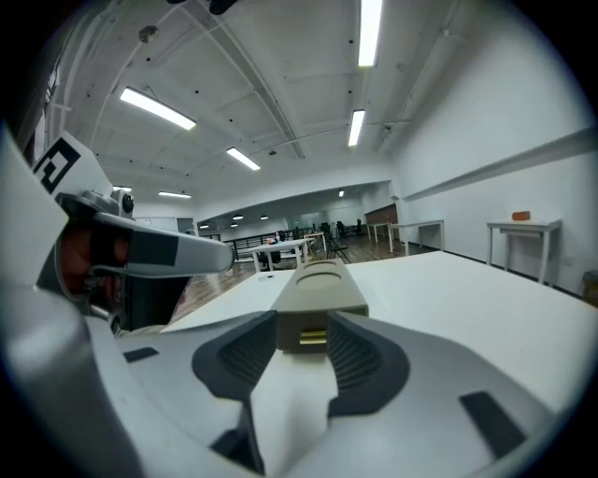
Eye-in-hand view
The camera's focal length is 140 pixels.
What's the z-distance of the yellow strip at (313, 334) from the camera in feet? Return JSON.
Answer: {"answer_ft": 0.5}
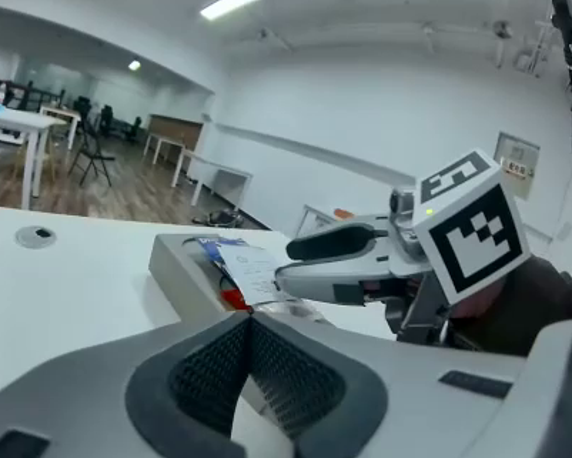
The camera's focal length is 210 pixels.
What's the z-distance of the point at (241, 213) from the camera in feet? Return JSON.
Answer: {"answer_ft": 12.1}
